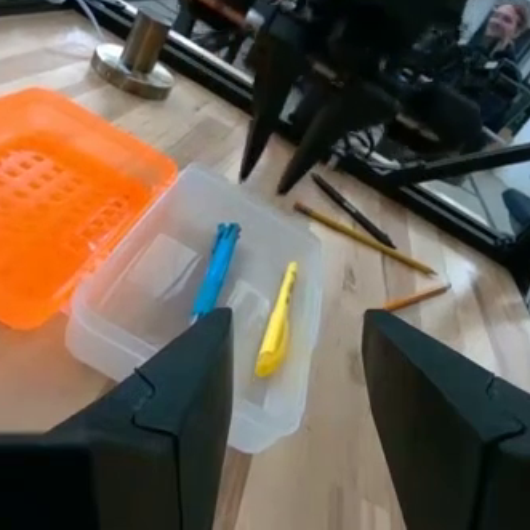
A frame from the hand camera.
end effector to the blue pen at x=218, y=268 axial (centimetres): 25.1
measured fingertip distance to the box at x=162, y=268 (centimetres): 27.4
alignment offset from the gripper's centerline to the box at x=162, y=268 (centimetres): left by 7.9 and down by 8.6
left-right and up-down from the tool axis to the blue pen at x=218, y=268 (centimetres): left by 4.0 and down by 8.7
